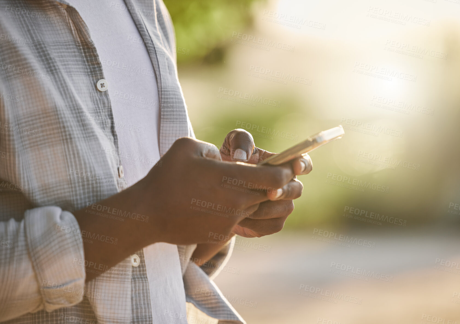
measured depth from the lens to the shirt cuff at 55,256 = 67.6 cm
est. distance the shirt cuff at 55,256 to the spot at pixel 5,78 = 26.3 cm
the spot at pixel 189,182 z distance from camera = 68.0 cm
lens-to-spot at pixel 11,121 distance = 71.3 cm
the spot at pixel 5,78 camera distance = 72.8 cm
